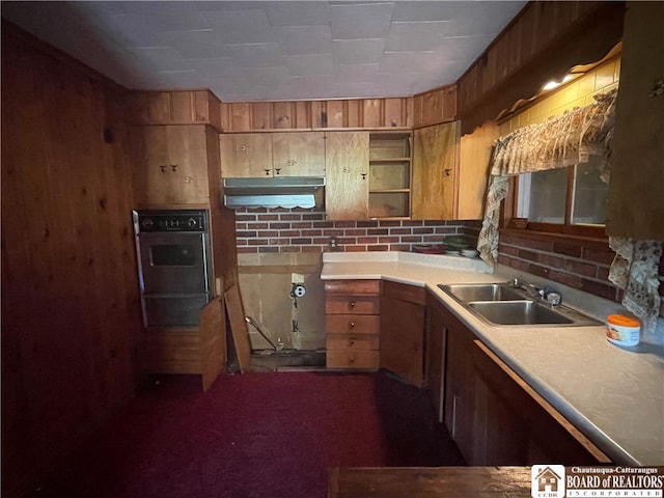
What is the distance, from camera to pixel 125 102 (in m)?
2.21

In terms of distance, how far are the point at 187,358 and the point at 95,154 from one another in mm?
1671

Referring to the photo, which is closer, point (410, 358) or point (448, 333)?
point (448, 333)

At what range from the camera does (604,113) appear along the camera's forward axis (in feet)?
3.91

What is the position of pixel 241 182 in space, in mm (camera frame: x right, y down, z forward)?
(-792, -584, 2557)

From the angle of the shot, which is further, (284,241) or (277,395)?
(284,241)

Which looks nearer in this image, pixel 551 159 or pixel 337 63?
pixel 551 159

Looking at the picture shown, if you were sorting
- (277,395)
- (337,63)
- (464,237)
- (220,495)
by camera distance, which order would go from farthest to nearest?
1. (464,237)
2. (277,395)
3. (337,63)
4. (220,495)

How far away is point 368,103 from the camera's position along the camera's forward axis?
243cm

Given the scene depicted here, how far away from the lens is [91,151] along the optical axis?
1887mm

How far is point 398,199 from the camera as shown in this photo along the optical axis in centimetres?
280

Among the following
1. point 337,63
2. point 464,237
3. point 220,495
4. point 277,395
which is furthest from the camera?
point 464,237

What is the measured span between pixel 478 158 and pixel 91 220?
273 cm

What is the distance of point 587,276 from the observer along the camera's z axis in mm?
1372

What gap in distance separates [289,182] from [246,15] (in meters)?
1.25

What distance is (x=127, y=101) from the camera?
7.31ft

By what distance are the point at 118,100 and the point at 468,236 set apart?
3.03 m

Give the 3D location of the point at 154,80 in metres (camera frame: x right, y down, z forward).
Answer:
(-1.26, -1.20, 2.08)

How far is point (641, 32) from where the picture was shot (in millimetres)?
819

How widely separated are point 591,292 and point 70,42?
115 inches

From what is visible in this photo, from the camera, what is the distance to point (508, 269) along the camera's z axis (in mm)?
2051

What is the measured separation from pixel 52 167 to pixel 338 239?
6.77 ft

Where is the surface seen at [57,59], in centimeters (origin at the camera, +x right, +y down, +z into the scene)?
(-153, -106, 163)
